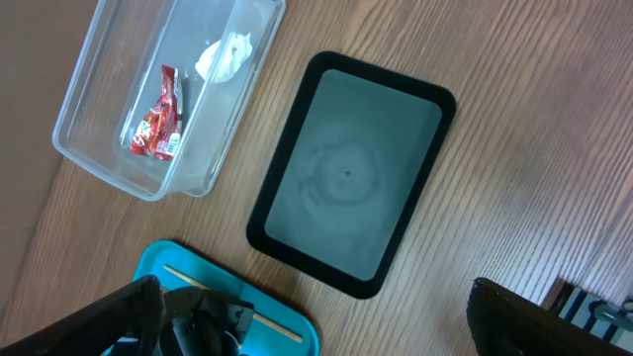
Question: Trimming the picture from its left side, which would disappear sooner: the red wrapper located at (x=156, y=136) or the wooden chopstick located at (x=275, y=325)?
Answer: The red wrapper.

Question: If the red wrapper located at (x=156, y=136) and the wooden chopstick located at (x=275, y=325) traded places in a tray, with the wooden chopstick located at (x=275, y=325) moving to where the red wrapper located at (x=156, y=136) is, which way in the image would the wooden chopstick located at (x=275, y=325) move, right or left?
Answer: Left.

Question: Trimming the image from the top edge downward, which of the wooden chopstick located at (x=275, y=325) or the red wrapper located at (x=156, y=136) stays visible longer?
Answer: The wooden chopstick.

